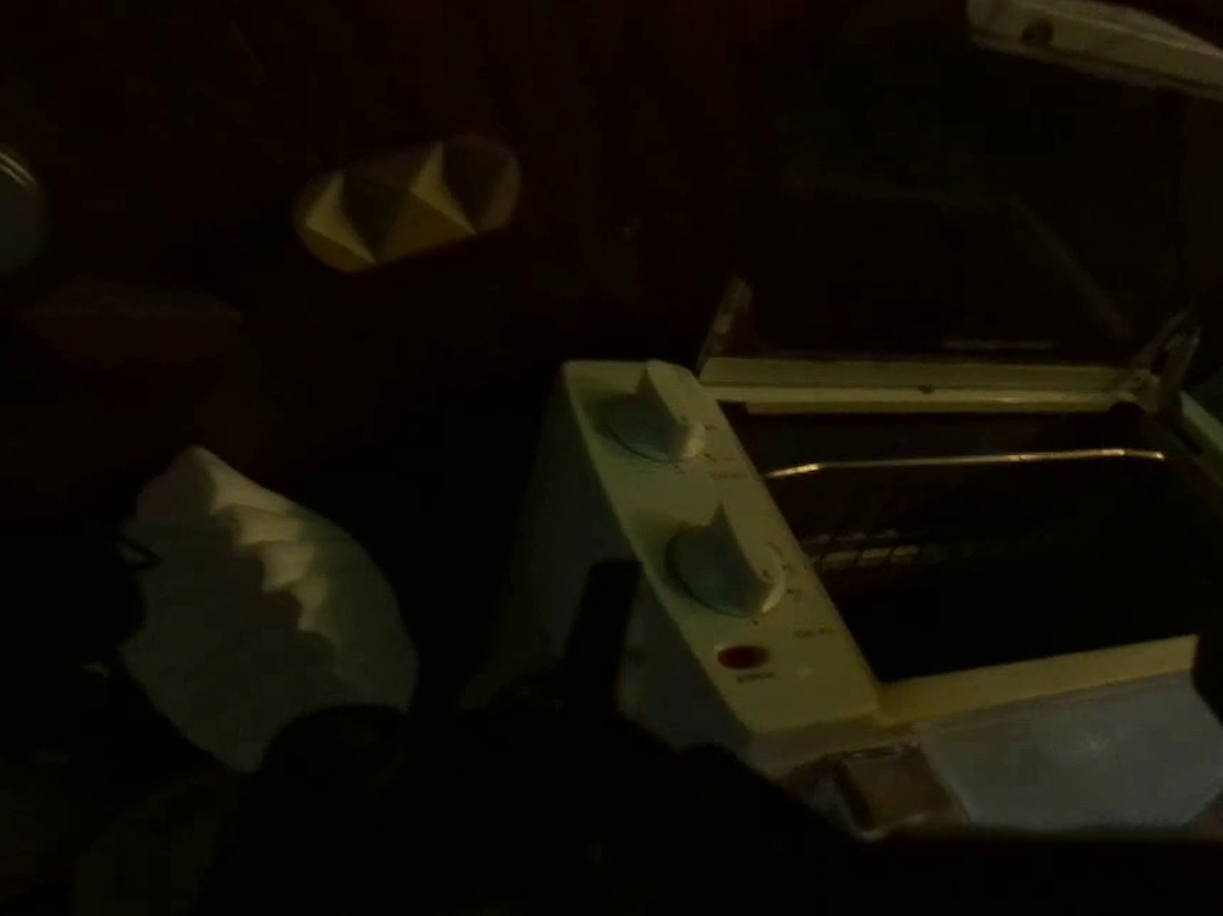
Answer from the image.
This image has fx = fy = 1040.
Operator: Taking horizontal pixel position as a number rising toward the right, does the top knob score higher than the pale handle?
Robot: no
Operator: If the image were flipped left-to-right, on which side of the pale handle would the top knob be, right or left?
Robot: right
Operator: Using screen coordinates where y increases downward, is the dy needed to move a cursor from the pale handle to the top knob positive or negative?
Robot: positive
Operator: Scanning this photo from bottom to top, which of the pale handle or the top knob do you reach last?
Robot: the pale handle
